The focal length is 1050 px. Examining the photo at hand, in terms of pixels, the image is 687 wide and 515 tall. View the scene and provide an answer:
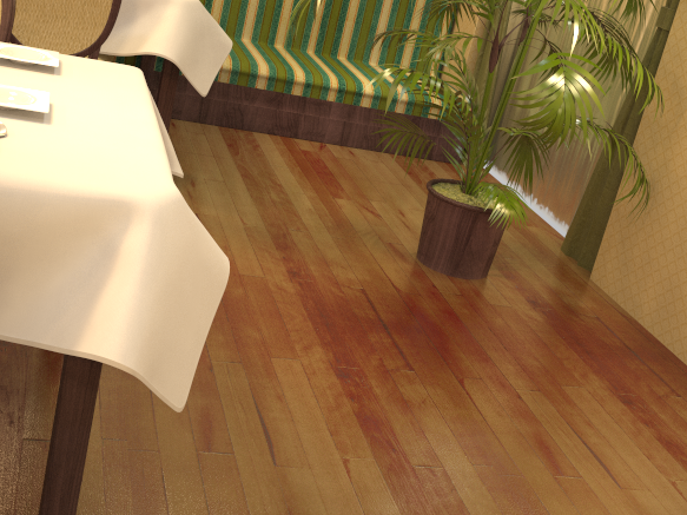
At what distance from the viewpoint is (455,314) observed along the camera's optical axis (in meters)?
3.64

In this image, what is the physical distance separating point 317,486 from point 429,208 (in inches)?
69.2

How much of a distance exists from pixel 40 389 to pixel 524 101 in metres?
3.60

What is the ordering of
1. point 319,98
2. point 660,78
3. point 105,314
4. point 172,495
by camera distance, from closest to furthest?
point 105,314 → point 172,495 → point 660,78 → point 319,98

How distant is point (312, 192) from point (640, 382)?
1.74 m

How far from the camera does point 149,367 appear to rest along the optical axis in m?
1.65

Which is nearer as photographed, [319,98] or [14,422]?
[14,422]

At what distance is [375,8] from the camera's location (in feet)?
19.4

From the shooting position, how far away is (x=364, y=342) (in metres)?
3.25

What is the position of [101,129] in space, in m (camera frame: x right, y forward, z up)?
(-0.47, 2.04, 0.25)

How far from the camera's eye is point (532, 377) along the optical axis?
3.29m

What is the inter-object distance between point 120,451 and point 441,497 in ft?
2.50

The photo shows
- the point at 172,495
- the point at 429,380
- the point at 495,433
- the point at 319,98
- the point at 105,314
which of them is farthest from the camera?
the point at 319,98

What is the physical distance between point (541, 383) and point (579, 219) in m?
1.43

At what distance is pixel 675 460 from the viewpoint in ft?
9.81

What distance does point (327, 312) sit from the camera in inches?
134

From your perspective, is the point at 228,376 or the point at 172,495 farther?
the point at 228,376

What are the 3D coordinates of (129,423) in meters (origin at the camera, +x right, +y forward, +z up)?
(-0.51, 2.50, -0.39)

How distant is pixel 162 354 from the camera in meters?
1.71

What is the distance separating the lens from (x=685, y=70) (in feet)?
12.8

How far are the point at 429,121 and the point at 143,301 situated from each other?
4081 mm

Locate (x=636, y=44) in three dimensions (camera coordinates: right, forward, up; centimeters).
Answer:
(129, 456, 94)

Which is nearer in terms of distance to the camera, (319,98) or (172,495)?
(172,495)
